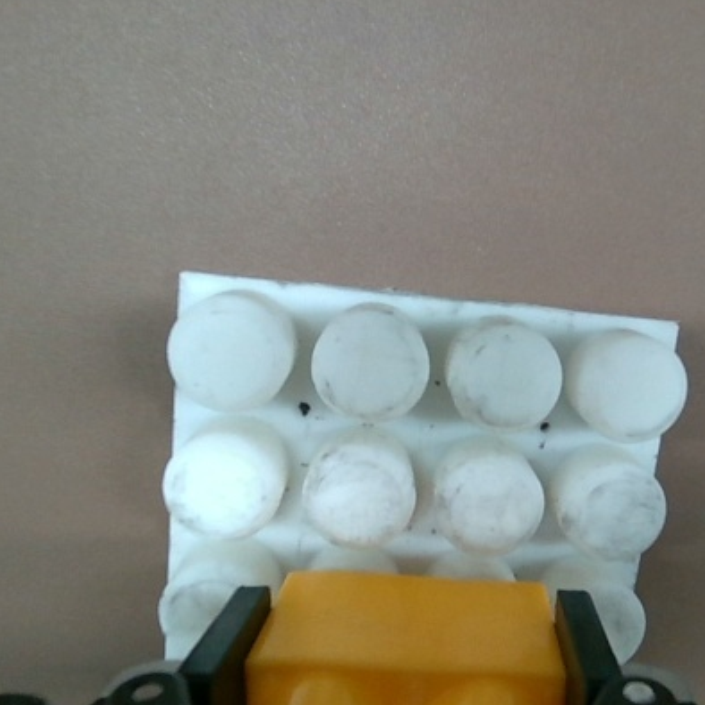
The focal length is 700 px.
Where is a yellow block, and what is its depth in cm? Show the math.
Pixel: (392, 677)
Edge pixels: (247, 676), (564, 676)
Size in pixels = 564 - 247 = 317 px
True size ~ 5.6 cm
Distance = focal length * true size / size in pixels = 700 * 5.6 / 317 = 12.4 cm
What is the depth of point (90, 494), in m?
0.182
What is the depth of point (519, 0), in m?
0.170
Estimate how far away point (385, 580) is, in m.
0.147
